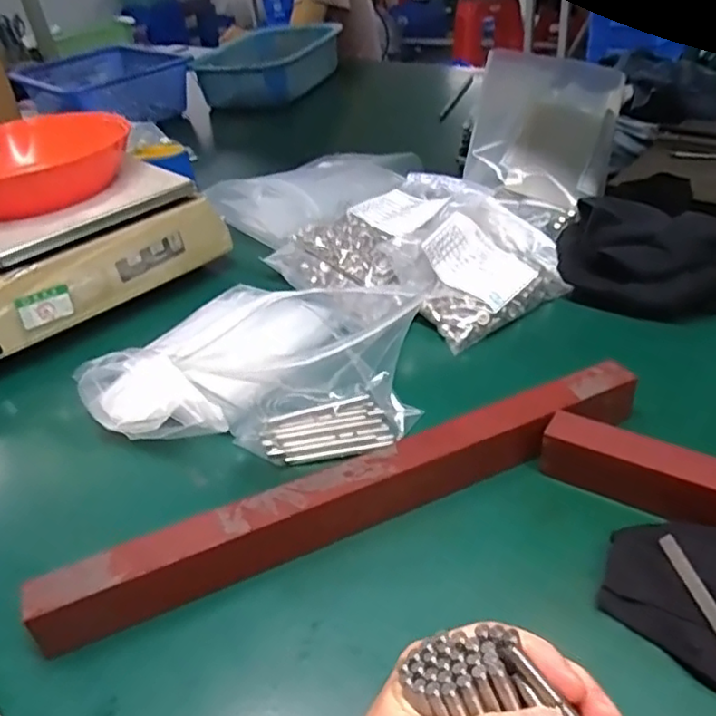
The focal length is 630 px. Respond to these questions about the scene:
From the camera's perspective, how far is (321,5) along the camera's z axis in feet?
4.876

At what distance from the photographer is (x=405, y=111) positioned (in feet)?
5.951

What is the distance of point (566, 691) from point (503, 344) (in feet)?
1.216

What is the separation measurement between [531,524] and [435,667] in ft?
0.532

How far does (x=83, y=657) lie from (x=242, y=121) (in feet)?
3.779

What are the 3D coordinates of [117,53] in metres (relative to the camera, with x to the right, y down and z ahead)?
(-0.523, -0.660, 1.371)

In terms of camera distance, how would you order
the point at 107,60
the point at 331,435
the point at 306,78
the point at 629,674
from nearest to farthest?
the point at 629,674 → the point at 331,435 → the point at 306,78 → the point at 107,60

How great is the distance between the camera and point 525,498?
15.64 inches

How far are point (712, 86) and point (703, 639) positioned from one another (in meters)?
0.858

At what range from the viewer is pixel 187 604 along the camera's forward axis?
0.368 metres

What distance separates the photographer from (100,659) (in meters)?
0.350

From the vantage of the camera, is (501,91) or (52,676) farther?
(501,91)

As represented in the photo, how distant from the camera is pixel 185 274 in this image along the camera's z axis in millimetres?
682

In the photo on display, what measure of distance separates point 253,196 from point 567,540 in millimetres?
563

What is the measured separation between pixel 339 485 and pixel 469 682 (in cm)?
16.4

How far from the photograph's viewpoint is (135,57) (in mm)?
1430

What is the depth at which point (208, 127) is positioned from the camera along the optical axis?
129.4 centimetres

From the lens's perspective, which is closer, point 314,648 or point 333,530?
point 314,648

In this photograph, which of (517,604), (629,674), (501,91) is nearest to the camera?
(629,674)

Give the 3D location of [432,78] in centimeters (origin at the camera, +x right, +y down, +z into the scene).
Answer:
(20.9, -78.2, 176.6)

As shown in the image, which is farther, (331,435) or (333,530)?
(331,435)

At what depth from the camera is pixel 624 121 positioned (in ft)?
2.694

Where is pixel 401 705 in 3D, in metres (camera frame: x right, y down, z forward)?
(0.017, 0.134, 0.244)
